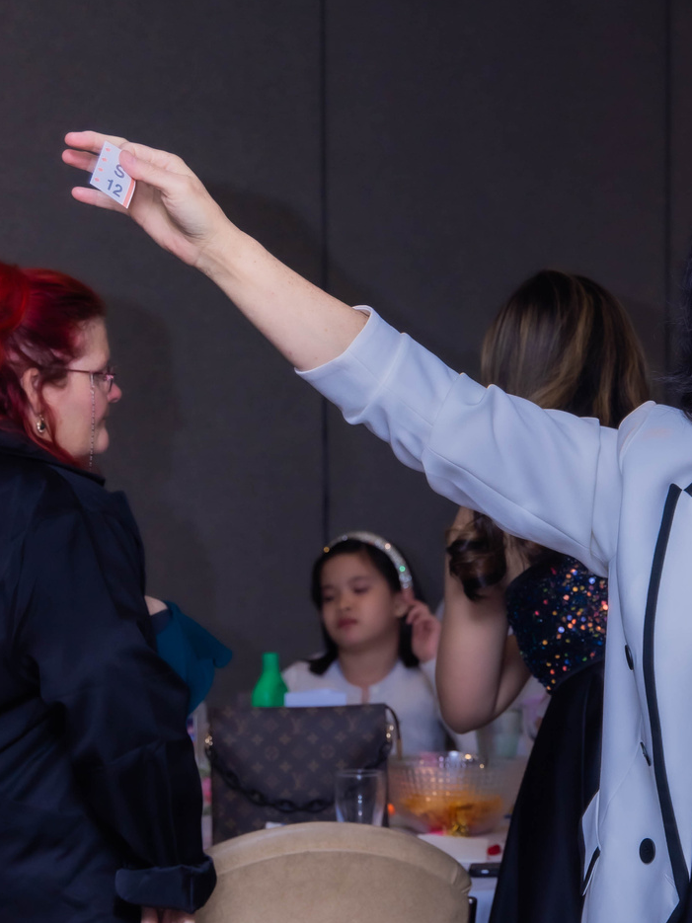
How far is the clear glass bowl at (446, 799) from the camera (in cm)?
444.5
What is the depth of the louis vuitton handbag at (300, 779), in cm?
452.0
